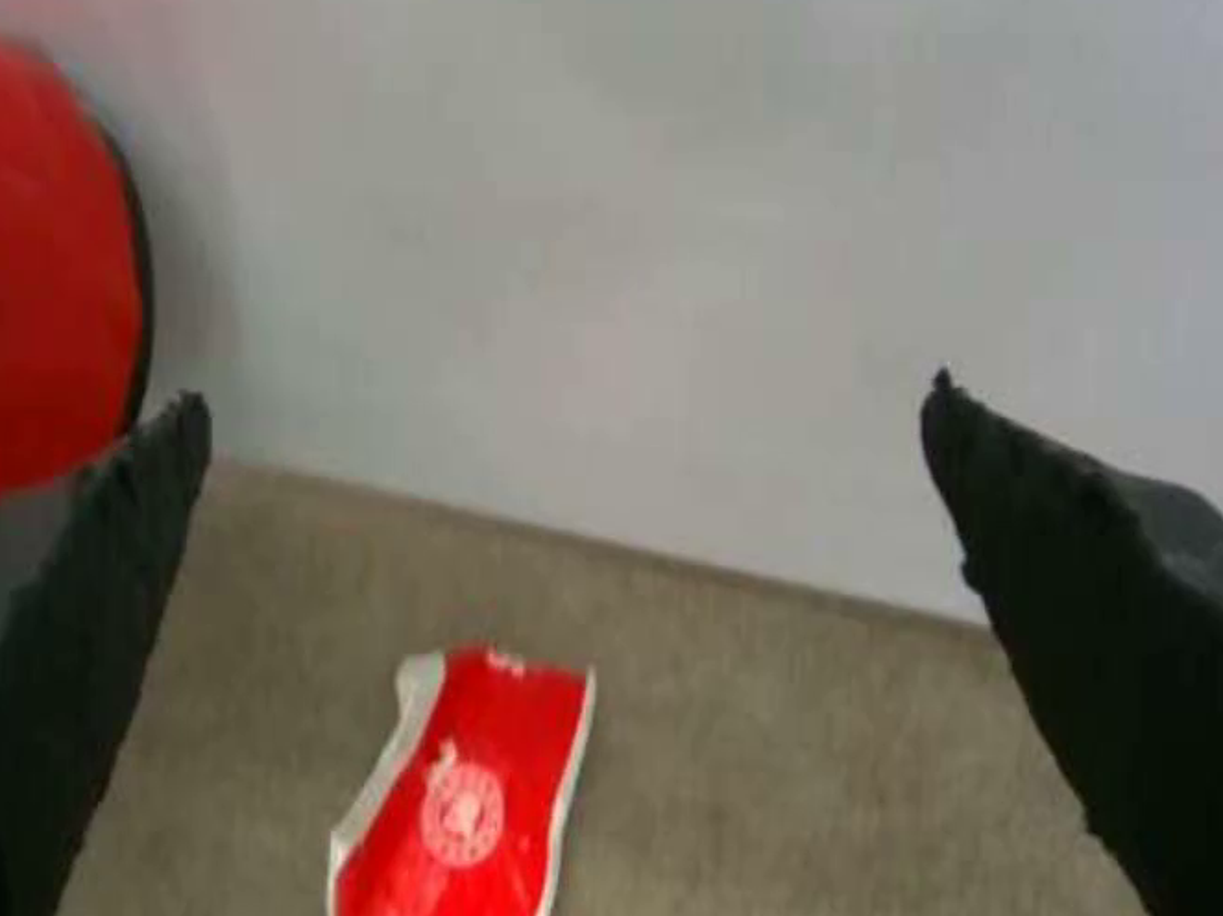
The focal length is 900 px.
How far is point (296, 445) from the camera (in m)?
0.550
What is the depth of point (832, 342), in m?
0.390
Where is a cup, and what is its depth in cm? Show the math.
Position in the image: (459, 835)
Edges: (345, 812), (561, 858)
Span in pixels = sqrt((561 - 345)^2 + (858 - 812)^2) = 221 px
Real span: about 10.3 cm
Depth = focal length * real span / span in pixels = 900 * 10.3 / 221 = 41.9 cm
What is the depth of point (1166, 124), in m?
0.303
